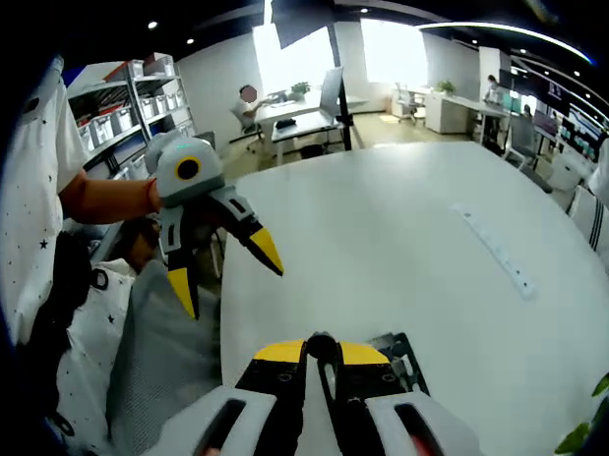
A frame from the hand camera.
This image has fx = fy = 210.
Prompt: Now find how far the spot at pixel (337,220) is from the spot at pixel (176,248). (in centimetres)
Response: 36.1 cm

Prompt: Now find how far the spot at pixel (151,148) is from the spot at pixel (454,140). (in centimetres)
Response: 395.8 cm

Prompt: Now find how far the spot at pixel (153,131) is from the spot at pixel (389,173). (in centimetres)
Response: 282.8 cm

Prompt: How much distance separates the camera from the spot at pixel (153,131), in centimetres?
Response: 196.3 cm

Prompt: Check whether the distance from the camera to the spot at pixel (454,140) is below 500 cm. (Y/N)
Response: Y

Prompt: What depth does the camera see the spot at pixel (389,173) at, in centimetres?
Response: 59.8 cm

